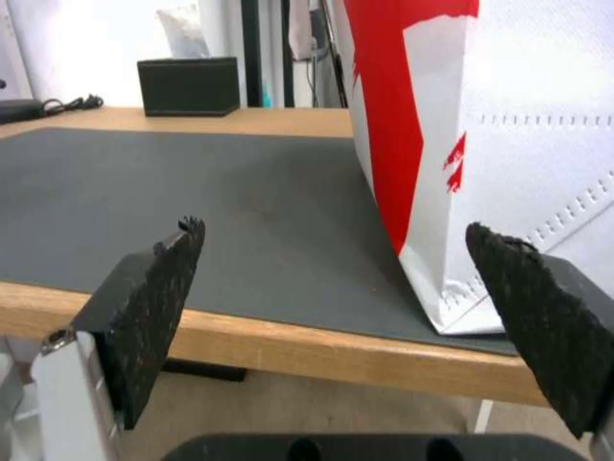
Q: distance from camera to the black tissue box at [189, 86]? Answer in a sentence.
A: In camera coordinates, the black tissue box at [189, 86] has a depth of 71 cm.
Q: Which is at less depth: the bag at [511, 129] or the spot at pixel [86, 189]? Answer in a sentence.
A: Of the bag at [511, 129] and the spot at pixel [86, 189], the camera is closer to the bag at [511, 129].
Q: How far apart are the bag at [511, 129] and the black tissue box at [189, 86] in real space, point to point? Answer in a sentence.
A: The bag at [511, 129] and the black tissue box at [189, 86] are 70 cm apart.
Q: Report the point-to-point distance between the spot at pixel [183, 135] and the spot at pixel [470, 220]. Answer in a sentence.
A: A string stretched from the spot at pixel [183, 135] to the spot at pixel [470, 220] would measure 55 cm.
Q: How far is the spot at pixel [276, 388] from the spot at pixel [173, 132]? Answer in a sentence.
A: From the spot at pixel [276, 388] to the spot at pixel [173, 132] it is 76 cm.
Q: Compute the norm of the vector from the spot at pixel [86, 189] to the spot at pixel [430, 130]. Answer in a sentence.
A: From the spot at pixel [86, 189] to the spot at pixel [430, 130] it is 42 cm.
